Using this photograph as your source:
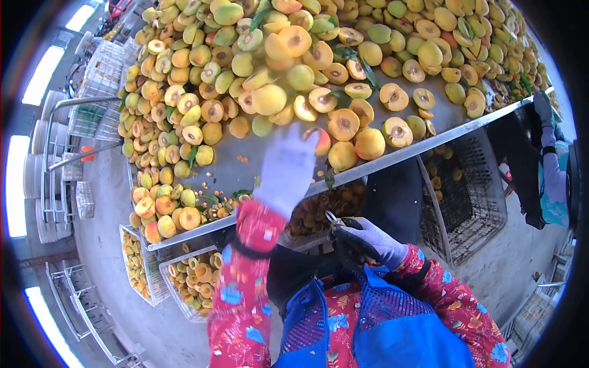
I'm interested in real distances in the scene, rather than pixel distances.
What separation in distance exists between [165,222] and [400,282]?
608 mm

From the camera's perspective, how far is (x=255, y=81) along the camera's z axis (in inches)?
13.23

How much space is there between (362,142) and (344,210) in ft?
0.97

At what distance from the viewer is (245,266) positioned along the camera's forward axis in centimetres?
24.7

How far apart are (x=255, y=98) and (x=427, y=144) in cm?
37.6

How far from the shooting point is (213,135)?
0.46 metres

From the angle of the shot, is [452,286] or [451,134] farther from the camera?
[451,134]

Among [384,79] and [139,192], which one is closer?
[384,79]

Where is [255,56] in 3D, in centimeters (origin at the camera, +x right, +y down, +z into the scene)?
(-8.5, -29.0, 33.9)

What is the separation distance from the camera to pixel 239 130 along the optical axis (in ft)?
1.47

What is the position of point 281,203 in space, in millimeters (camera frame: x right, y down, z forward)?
(-16, 22, 250)

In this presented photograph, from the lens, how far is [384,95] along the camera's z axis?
34.7 centimetres

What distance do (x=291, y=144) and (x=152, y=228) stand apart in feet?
1.65

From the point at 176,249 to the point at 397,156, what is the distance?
126.8cm

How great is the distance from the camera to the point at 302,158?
271mm

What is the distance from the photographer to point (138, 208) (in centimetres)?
43.0

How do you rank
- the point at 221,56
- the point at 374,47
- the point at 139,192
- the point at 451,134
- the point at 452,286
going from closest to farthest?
the point at 452,286
the point at 451,134
the point at 374,47
the point at 221,56
the point at 139,192

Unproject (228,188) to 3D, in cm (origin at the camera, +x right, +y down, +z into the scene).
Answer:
(-16.8, 0.5, 46.7)

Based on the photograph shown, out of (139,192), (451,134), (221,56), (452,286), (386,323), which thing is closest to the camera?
(386,323)

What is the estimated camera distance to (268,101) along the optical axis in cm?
36.0

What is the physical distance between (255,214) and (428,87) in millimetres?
507

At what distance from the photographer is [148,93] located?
378 millimetres

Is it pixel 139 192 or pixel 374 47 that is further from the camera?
pixel 139 192
